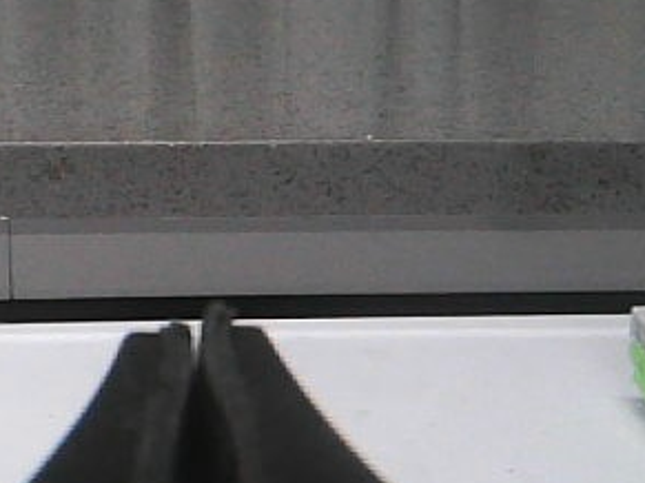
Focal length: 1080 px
**Question:** does the camera sit more than 300 mm from pixel <490, 304>
**Answer:** Yes

**Question:** Need depth of pixel <577, 209> from the camera. Answer in millimetres.
**Answer:** 546

**Question:** Is distance camera to pixel <85, 457> smaller than 70 mm?
**Answer:** No

**Question:** What's the range from the camera to pixel <107, 122>? Answer in millimetres.
**Answer:** 525

